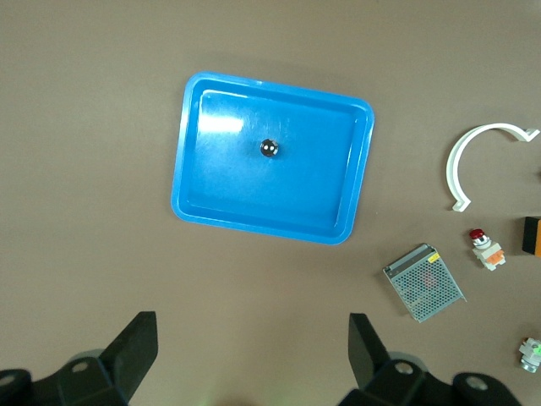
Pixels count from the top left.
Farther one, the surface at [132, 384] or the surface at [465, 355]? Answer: The surface at [465, 355]
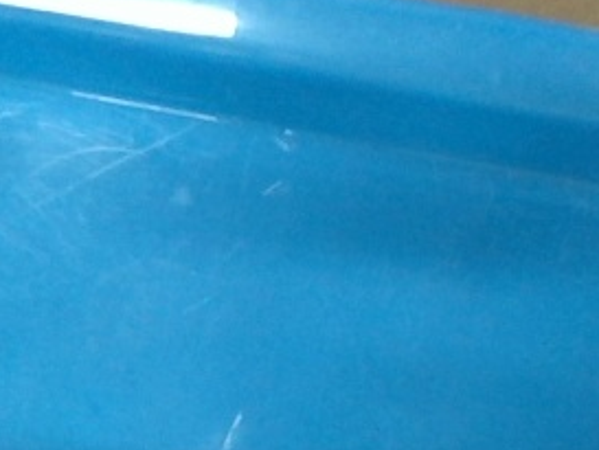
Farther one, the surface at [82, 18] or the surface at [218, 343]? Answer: The surface at [218, 343]
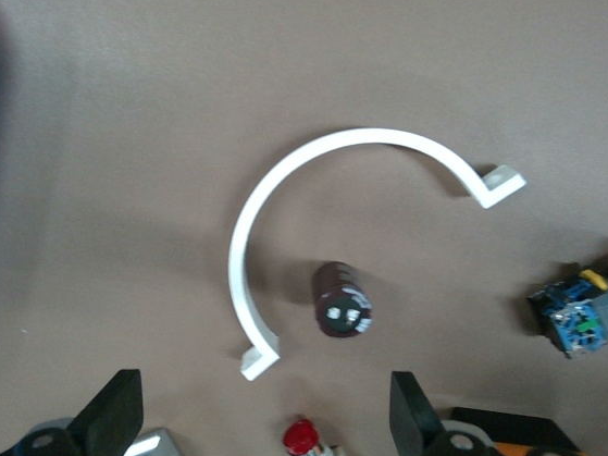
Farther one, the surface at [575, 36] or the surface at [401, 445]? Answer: The surface at [575, 36]
